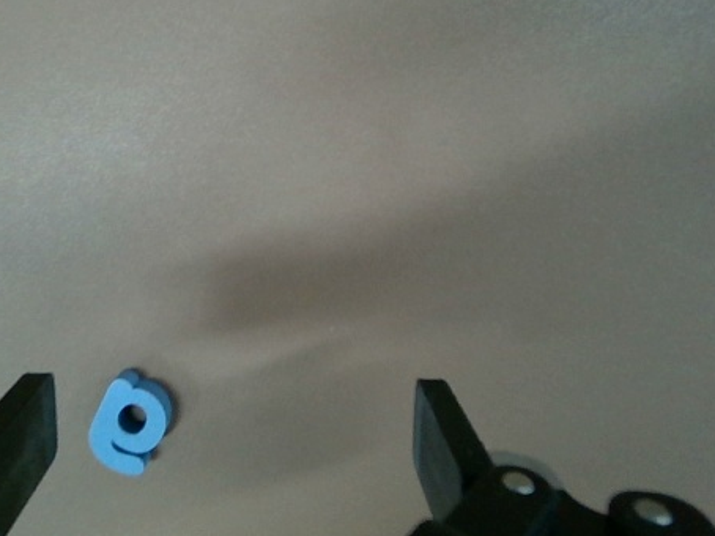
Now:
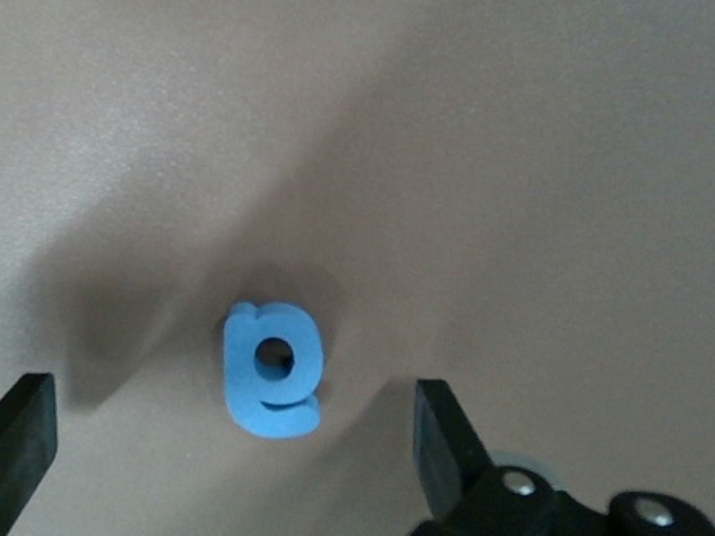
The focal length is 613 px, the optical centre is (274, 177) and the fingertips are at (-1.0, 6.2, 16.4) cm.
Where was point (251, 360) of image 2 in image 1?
[117, 413]
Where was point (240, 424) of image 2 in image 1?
[95, 454]
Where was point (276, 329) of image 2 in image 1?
[142, 401]
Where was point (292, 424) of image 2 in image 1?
[125, 466]
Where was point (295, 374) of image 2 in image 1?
[142, 434]
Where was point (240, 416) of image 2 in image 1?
[96, 448]
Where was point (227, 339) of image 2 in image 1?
[108, 393]
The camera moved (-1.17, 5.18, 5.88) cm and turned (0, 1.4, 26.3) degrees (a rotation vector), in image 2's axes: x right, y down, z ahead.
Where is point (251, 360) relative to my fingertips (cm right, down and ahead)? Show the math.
Match in image 1: (117, 413)
Lens distortion: small
Without the rotation = (117, 413) rotated by (0, -1.4, -26.3) degrees = (223, 463)
Shift in y = 463 - 360 = 103 px
Pixels from centre = 463 - 177 = 286 px
Depth = (focal length · move down - pixels from centre · move ahead) / shift = (613 · 5.18 - 286 · 5.88) / 103 = (3175.34 - 1681.68) / 103 = 1493.66 / 103 = 14.5 cm
Right of the camera = (x - centre x) · depth / focal length = (251 - 274) · 14.5 / 613 = -0.5 cm
Down from the camera = (y - centre y) · depth / focal length = (360 - 177) · 14.5 / 613 = 4.3 cm
Offset = (right, down, depth) - fingertips = (-0.5, 4.3, 14.5) - (-1.0, 6.2, 16.4) = (0.5, -1.9, -1.9) cm
Between the fingers? no
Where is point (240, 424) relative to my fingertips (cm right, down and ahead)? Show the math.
Match in image 1: (95, 454)
Lens distortion: small
Without the rotation = (95, 454) rotated by (0, -1.4, -26.3) degrees = (222, 510)
Shift in y = 510 - 424 = 86 px
Pixels from centre = 510 - 177 = 333 px
Depth = (focal length · move down - pixels from centre · move ahead) / shift = (613 · 5.18 - 333 · 5.88) / 86 = (3175.34 - 1958.04) / 86 = 1217.3 / 86 = 14.2 cm
Right of the camera = (x - centre x) · depth / focal length = (240 - 274) · 14.2 / 613 = -0.8 cm
Down from the camera = (y - centre y) · depth / focal length = (424 - 177) · 14.2 / 613 = 5.7 cm
Offset = (right, down, depth) - fingertips = (-0.8, 5.7, 14.2) - (-1.0, 6.2, 16.4) = (0.2, -0.5, -2.2) cm
Between the fingers? yes
